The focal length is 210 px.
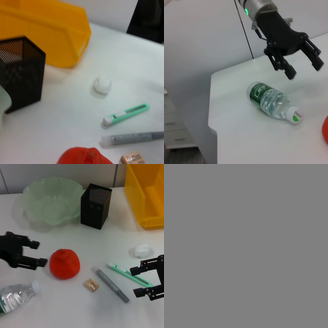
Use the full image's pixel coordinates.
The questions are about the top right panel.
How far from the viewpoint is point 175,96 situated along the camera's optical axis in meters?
0.93

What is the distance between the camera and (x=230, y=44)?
871 millimetres

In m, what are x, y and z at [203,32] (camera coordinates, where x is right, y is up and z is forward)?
(-0.167, 0.197, 0.833)

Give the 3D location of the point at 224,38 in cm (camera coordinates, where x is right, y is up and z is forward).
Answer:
(-8.7, 18.0, 85.6)

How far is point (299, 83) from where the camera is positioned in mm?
585

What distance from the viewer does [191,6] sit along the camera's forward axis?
0.79 meters

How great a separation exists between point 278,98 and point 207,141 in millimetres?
715

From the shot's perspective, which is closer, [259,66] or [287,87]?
[287,87]

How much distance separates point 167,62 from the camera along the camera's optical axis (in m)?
0.86

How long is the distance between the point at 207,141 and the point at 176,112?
655 millimetres

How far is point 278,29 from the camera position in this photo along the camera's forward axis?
1.362ft

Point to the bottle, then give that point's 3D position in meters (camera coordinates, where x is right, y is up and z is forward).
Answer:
(274, 102), at (0.061, -0.045, 0.442)

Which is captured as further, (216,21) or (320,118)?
(216,21)

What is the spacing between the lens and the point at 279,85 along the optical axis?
24.09 inches

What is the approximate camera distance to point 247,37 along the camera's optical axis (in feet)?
2.86

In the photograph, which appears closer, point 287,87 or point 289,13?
point 287,87

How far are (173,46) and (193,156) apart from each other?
1089 millimetres

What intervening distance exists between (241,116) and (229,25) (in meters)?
0.45
